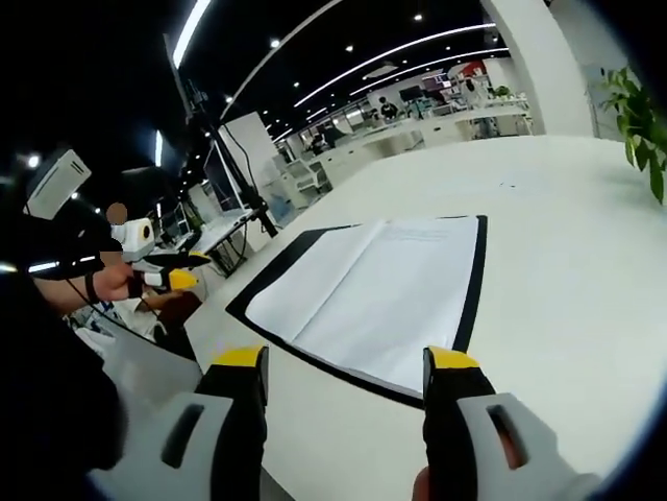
The Euclidean distance from the folder at (474,282) to the spot at pixel (348,160) measures 267.8 cm.
The camera is separated from the spot at pixel (267,115) by 449.0 cm.
Between the spot at pixel (348,160) and the folder at (474,282), the lens is nearest to the folder at (474,282).
Checking the spot at pixel (248,211) against the spot at pixel (498,128), the farther from the camera turns out to be the spot at pixel (498,128).
From where the picture was taken, the spot at pixel (469,255) is about 26.5 cm away.
